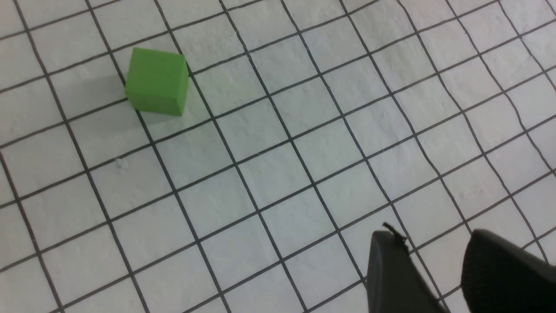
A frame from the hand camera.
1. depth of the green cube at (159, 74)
26.7 cm
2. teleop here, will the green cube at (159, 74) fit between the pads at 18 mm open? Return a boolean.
false
